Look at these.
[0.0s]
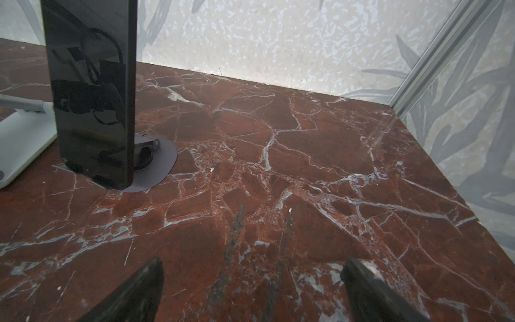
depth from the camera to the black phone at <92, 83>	0.131 metres
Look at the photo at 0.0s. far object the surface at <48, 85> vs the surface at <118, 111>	the surface at <48, 85>
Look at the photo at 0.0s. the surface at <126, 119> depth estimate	0.133 metres
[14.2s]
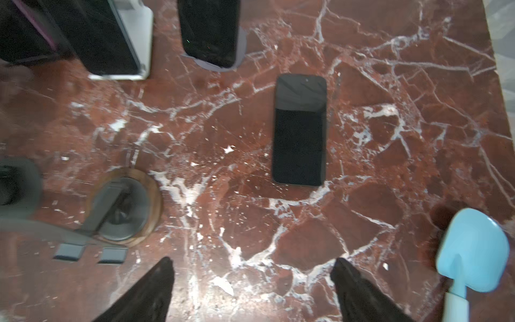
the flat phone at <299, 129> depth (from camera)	0.248 metres
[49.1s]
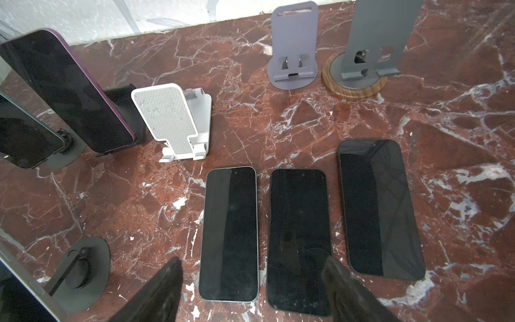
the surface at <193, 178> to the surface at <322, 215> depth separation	0.051 metres
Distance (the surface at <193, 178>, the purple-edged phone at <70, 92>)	0.185 metres
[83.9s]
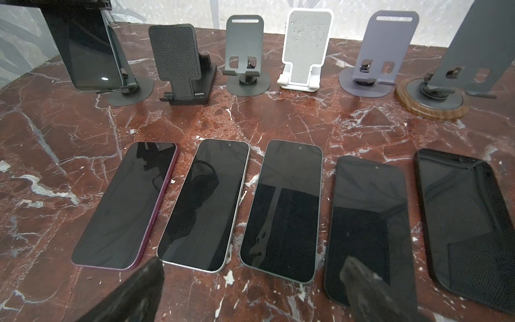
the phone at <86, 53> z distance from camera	0.265 metres
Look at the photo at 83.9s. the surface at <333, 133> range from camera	0.258 metres
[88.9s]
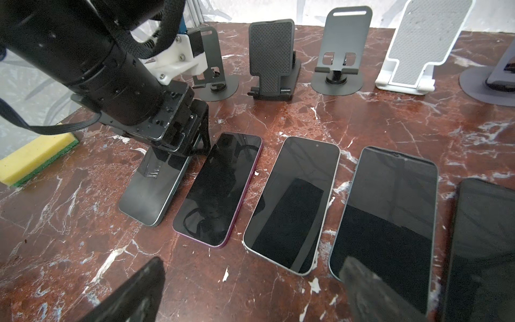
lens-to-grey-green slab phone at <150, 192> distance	0.235 metres
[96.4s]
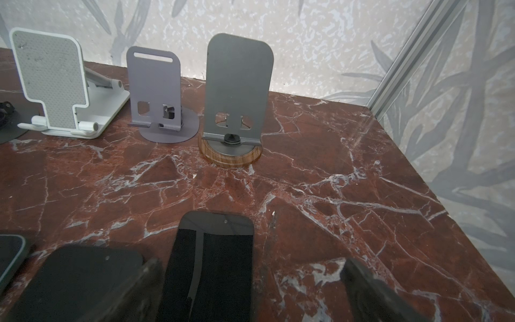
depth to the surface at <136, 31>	0.362 metres
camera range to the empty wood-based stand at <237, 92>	0.198 metres
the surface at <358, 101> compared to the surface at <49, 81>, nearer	the surface at <49, 81>
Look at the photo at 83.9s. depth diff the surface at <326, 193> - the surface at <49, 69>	-0.206 metres
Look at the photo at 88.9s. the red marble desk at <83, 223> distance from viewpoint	0.245 metres
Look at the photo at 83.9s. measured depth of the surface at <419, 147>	0.237 metres
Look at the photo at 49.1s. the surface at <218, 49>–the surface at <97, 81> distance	0.271 metres
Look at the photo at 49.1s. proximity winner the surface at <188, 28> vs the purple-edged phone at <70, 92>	the purple-edged phone at <70, 92>
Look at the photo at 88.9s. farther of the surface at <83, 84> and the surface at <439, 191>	the surface at <439, 191>
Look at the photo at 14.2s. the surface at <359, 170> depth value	0.248 metres
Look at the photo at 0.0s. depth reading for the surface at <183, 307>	0.135 metres
